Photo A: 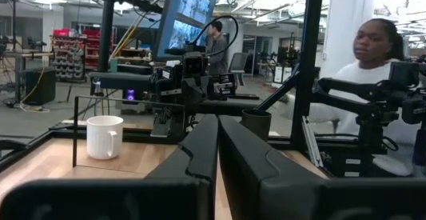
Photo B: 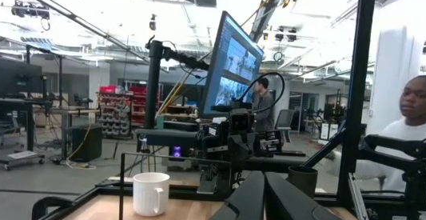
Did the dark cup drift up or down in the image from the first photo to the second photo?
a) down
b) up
a) down
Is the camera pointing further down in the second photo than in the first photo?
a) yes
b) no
b) no
